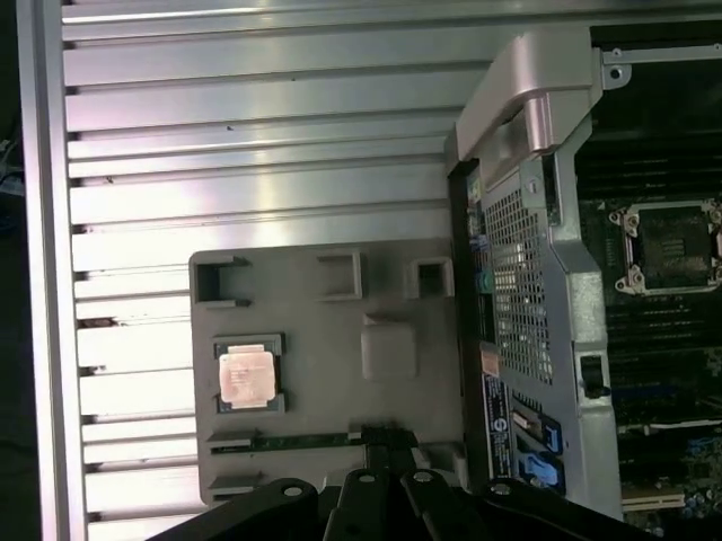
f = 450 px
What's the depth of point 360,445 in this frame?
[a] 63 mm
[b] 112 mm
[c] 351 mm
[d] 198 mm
[c]
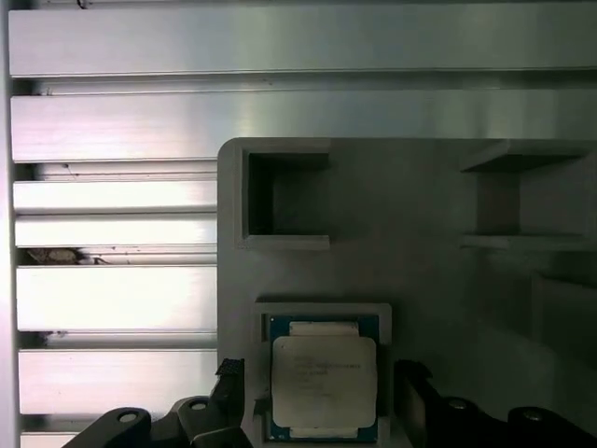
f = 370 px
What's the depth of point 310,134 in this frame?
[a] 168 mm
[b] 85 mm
[a]
